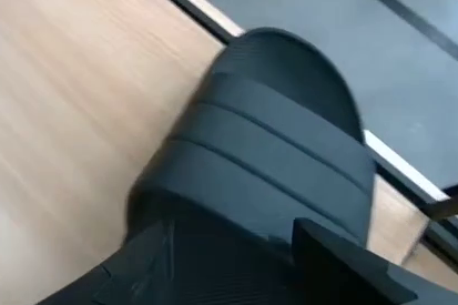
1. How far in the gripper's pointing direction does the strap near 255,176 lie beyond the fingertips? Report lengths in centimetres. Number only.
3.8
